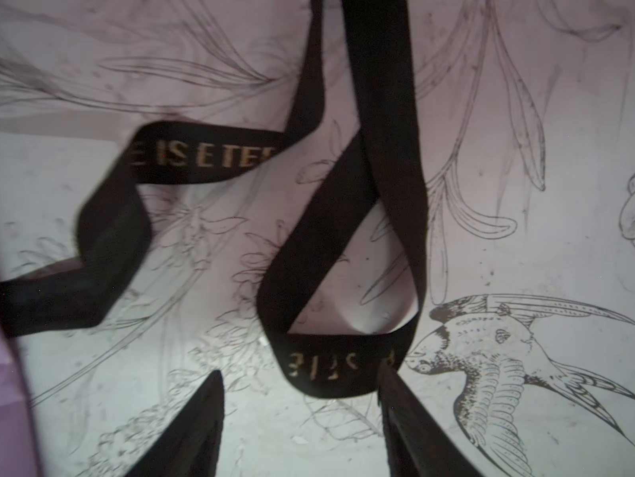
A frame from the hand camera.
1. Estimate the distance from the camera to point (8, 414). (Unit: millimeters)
122 millimeters.
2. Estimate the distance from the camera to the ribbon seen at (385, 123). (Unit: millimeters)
119 millimeters.
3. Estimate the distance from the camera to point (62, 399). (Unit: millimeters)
124 millimeters.
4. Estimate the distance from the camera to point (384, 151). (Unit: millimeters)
121 millimeters.
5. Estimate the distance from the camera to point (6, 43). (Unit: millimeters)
98 millimeters.
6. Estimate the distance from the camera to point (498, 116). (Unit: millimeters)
125 millimeters.
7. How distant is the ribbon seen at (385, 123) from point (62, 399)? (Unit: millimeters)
195 millimeters.
